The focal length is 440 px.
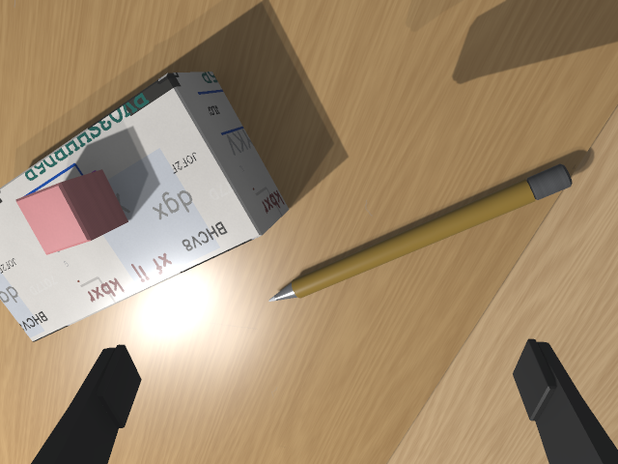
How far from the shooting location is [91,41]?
0.213m

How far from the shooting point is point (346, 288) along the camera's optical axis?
22.2 centimetres

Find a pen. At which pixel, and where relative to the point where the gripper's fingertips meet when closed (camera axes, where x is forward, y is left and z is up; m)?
(431, 232), offset (0.064, -0.048, 0.036)

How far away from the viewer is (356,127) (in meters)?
0.193

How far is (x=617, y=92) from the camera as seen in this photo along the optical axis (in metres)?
0.161

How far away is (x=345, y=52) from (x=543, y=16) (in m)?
0.076

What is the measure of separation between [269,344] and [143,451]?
138 mm

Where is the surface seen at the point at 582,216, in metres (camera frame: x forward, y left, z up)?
(0.181, -0.116, 0.007)

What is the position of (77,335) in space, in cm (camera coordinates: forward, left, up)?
(28.4, 14.3, -6.4)

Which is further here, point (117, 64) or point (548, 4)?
point (117, 64)

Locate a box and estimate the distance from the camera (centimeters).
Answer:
(163, 194), 18.8 centimeters

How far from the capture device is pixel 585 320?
19.6 centimetres

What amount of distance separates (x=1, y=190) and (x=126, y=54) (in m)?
0.084

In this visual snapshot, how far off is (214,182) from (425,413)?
16.6 centimetres

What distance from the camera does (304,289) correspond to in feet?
0.711

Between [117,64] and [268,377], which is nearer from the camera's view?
[117,64]

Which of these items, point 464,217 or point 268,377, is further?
point 268,377

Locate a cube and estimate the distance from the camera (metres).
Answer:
(72, 212), 0.173 metres

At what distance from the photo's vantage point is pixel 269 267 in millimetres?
230

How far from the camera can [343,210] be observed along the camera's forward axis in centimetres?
20.8
